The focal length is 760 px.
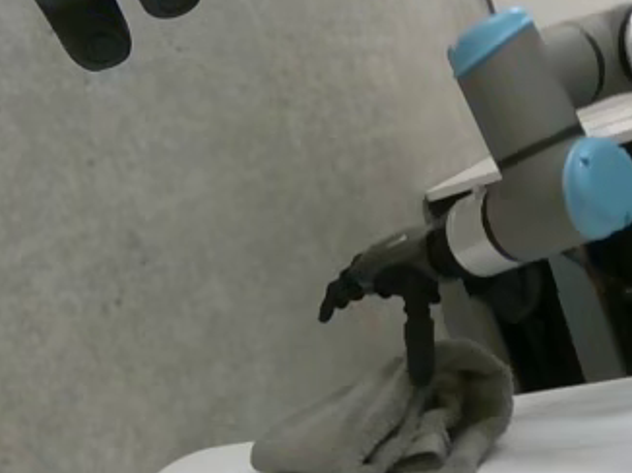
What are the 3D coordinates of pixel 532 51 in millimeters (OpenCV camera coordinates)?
(150, -128, 515)

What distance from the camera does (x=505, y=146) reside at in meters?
0.525

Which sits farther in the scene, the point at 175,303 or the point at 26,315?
the point at 175,303

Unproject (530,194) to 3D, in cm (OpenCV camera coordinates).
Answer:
(14.8, -2.9, 51.4)

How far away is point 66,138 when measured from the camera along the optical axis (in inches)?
37.96

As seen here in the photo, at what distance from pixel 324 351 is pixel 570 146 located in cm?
86.4

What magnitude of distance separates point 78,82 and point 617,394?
746 mm

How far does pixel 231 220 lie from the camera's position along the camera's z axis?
1.189m

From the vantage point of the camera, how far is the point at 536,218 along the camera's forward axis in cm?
51.4

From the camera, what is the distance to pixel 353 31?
1.718m

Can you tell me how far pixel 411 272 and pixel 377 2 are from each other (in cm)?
138.8

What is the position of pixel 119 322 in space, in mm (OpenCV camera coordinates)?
(-238, 106, 961)

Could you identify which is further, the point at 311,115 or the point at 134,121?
the point at 311,115

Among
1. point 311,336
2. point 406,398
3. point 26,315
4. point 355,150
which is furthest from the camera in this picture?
point 355,150

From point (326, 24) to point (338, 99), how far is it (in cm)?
17.4

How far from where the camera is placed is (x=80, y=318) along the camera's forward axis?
0.914 m

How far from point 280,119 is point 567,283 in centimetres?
78.9

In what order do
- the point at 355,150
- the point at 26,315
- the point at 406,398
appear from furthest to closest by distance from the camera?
the point at 355,150 > the point at 26,315 > the point at 406,398

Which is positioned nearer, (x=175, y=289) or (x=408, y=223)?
(x=175, y=289)

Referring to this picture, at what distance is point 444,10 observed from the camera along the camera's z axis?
7.534 ft

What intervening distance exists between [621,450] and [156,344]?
0.620 meters

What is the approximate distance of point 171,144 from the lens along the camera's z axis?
3.668 feet

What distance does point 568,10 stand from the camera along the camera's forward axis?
8.268ft
